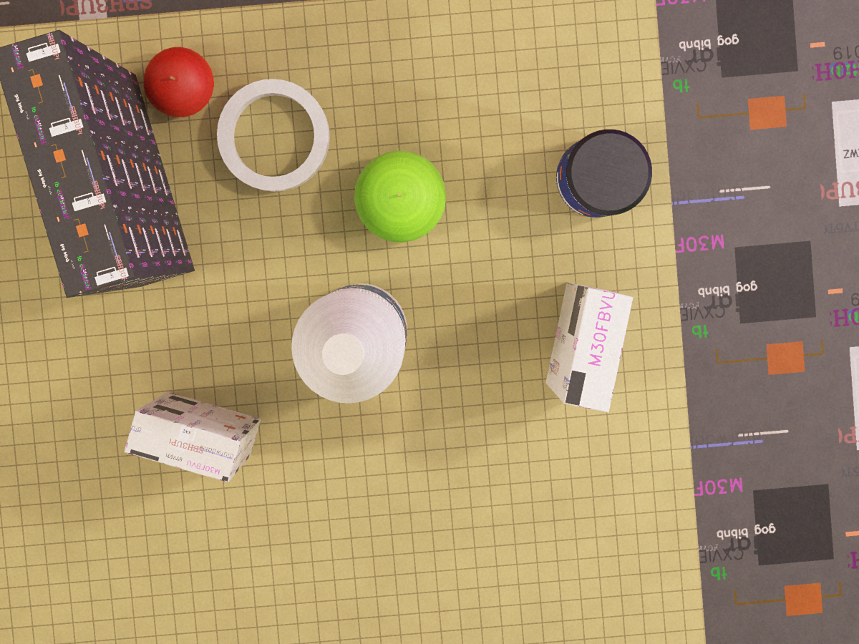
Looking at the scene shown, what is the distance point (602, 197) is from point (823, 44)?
3.156 ft

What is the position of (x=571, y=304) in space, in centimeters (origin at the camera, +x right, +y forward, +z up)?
(12.5, 134.1, 1.5)

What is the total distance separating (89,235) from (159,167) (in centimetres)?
28.4

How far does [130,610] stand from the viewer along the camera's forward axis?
143.8cm

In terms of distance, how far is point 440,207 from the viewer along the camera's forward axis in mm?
1366

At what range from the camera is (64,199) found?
1121 millimetres

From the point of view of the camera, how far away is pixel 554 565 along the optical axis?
1.44 m

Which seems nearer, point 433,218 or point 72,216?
point 72,216

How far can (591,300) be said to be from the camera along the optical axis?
1.24m

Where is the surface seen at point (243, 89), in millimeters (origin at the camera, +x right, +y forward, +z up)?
(-169, 1390, 211)

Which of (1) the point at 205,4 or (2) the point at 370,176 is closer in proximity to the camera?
(2) the point at 370,176

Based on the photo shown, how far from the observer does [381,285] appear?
1.42 m

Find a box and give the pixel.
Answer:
(92,166)

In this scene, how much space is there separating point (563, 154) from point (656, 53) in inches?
5.02

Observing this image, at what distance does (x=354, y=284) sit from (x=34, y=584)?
41.6 cm

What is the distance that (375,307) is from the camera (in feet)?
3.88

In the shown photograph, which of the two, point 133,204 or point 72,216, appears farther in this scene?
point 133,204

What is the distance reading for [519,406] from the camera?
143.0 centimetres
